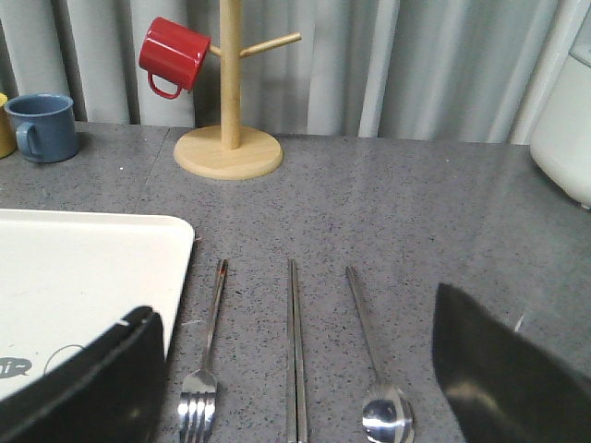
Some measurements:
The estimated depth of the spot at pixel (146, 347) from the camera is 10.1 cm.
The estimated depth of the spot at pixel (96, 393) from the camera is 7.9 cm.
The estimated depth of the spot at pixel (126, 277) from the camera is 41.6 cm.
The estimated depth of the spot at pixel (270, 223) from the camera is 50.7 cm.
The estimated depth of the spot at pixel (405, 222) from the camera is 53.0 cm.
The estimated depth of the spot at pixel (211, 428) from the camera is 30.7 cm.
